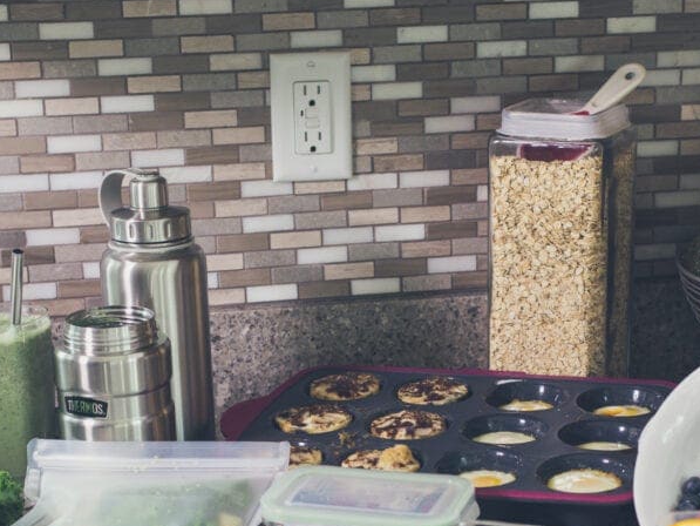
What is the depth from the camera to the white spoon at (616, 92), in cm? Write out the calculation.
Edges: (587, 115), (639, 63)
Real size across the view: about 7.8 cm
Size in pixels = sqrt((639 - 587)^2 + (115 - 63)^2) = 74 px
Focal length: about 1260 px
Distance from the camera = focal length * real size / size in pixels = 1260 * 7.8 / 74 = 132.8 cm
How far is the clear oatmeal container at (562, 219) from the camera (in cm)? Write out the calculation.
Edges: (564, 97), (555, 375)
Real size across the view: about 30.3 cm
Size in pixels = sqrt((564 - 555)^2 + (375 - 97)^2) = 278 px
Distance from the camera = focal length * real size / size in pixels = 1260 * 30.3 / 278 = 137.3 cm
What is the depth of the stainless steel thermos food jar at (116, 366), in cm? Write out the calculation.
Edges: (116, 306), (116, 441)
Real size across the view: about 12.8 cm
Size in pixels = 441 - 306 = 135 px
Distance from the camera = focal length * real size / size in pixels = 1260 * 12.8 / 135 = 119.5 cm
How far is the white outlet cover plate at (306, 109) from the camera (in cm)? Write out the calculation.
Edges: (309, 52), (312, 181)
Real size across the view: about 14.7 cm
Size in pixels = sqrt((312 - 309)^2 + (181 - 52)^2) = 129 px
Distance from the camera = focal length * real size / size in pixels = 1260 * 14.7 / 129 = 143.6 cm
